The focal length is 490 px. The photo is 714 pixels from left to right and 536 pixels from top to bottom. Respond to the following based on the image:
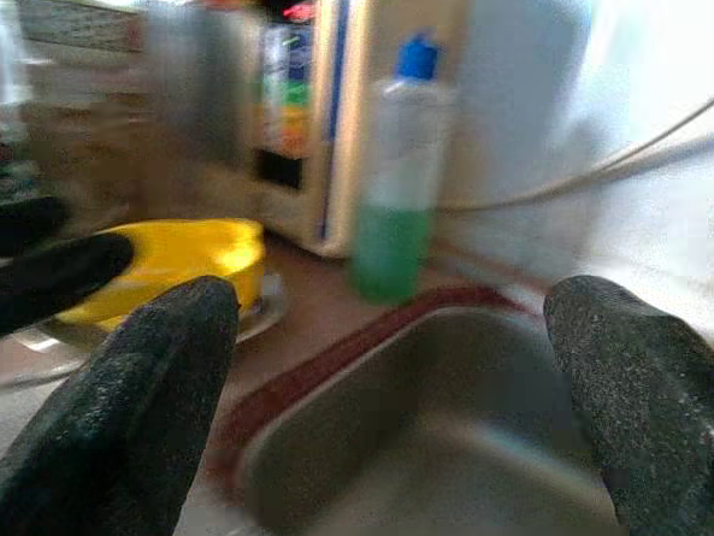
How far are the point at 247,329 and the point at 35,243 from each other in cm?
12.1

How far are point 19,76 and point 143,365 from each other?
43.9cm

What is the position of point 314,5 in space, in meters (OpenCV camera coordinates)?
(-0.032, -0.198, 0.363)

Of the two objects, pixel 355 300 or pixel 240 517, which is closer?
pixel 240 517

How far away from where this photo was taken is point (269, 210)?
0.45 m

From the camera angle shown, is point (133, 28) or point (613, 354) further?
point (133, 28)

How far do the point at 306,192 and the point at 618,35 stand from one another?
0.980ft

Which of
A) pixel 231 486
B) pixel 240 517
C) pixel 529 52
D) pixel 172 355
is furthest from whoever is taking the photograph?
pixel 529 52

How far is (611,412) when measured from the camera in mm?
77

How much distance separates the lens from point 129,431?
2.28 inches

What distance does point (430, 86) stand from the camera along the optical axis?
34.0 cm

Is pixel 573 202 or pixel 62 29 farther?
pixel 573 202

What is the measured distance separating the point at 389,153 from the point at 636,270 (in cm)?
26.8

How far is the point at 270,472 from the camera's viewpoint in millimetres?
277

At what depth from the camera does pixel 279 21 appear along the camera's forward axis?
387 mm

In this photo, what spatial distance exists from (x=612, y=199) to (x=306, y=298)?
0.29 m

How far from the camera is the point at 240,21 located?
376 mm

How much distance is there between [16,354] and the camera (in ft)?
0.89

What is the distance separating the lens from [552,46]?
17.37 inches

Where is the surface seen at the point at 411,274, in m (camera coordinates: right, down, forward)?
(0.044, 0.005, 0.394)

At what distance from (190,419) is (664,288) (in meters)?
0.47

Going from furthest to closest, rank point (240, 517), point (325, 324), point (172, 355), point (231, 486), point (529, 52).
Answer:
1. point (529, 52)
2. point (325, 324)
3. point (231, 486)
4. point (240, 517)
5. point (172, 355)

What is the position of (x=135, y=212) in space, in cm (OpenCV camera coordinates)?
(-19.9, -5.0, 43.1)
